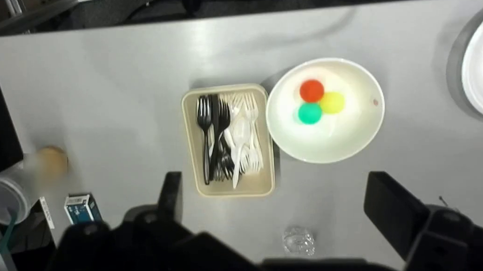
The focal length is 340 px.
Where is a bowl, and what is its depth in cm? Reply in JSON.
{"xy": [326, 141], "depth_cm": 59.7}
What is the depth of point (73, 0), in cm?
130.1
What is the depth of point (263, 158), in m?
0.651
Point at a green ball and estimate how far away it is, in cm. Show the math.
Position in the image: (309, 109)
Edge pixels: (298, 113), (321, 113)
Size in pixels = 321 - 298 = 23 px
Real size: about 3.8 cm
Depth = focal length * real size / size in pixels = 340 * 3.8 / 23 = 56.2 cm
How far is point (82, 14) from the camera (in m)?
1.385
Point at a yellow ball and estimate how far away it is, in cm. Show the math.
Position in the image: (332, 99)
Edge pixels: (319, 103), (344, 103)
Size in pixels = 344 - 319 = 25 px
Real size: about 4.1 cm
Depth = focal length * real size / size in pixels = 340 * 4.1 / 25 = 55.8 cm
